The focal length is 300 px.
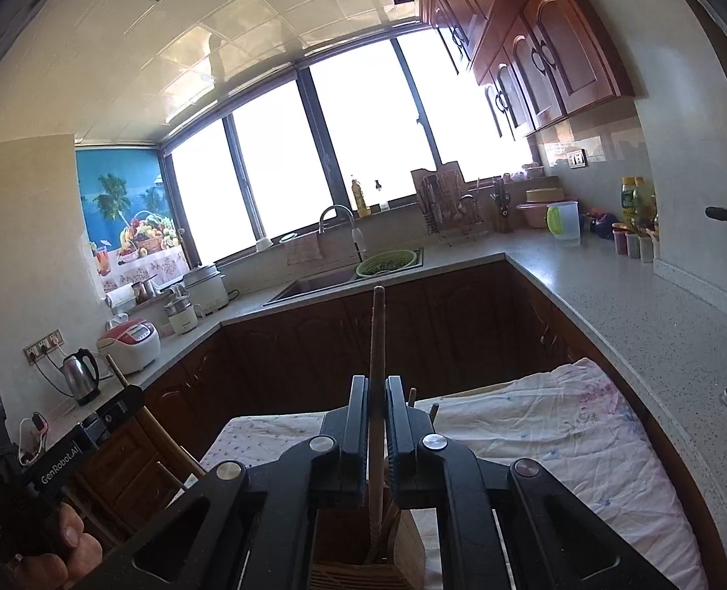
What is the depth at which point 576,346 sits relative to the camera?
1.783 ft

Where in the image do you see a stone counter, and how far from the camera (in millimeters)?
(611, 288), 534 millimeters

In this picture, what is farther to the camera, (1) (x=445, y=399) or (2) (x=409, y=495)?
(1) (x=445, y=399)

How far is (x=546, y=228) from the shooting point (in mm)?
1267

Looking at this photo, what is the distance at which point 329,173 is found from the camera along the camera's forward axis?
183.8 cm

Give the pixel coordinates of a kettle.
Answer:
[81,374]

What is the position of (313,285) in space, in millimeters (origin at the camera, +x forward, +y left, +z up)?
(1717, 283, 57)

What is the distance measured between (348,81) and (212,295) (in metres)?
1.650

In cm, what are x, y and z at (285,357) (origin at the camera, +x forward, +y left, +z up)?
(145.3, 38.7, -31.0)

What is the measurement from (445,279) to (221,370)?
3.809 feet

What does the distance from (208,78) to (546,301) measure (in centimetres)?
222.8

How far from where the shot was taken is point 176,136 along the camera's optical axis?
1.879m

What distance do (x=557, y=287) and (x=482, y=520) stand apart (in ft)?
2.508

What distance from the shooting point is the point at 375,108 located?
1.668m

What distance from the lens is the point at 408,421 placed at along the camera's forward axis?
0.088 m

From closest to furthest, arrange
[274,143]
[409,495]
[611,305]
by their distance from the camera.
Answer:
[409,495] → [611,305] → [274,143]

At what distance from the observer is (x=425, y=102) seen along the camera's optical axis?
1.599 m

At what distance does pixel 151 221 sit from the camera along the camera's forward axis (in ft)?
5.956

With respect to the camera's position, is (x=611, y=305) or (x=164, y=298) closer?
(x=611, y=305)
